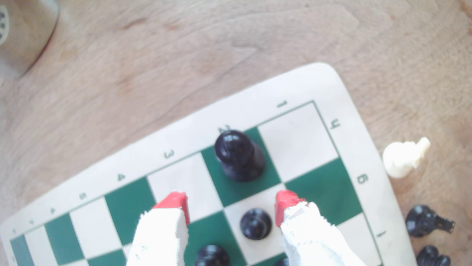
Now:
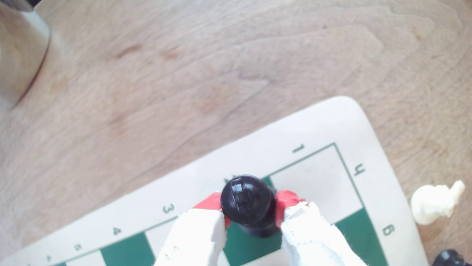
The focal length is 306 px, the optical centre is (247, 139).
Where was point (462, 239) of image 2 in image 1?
[434, 198]
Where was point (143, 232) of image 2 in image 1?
[145, 176]
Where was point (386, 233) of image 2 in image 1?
[360, 181]
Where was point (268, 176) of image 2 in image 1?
[256, 126]
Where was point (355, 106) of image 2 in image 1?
[332, 71]
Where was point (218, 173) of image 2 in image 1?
[213, 123]
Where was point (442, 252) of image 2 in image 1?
[415, 206]
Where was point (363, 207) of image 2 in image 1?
[338, 157]
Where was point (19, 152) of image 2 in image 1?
[27, 116]
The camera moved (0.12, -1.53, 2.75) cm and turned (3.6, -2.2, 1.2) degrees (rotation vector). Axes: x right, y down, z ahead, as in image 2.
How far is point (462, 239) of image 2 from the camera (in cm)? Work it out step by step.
Match in image 1: (434, 198)
Lens distortion: too large to triangulate
Estimated depth ≈ 12.6 cm
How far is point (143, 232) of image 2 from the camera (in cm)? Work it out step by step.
Match in image 1: (145, 176)
Lens distortion: too large to triangulate
Estimated depth ≈ 15.4 cm
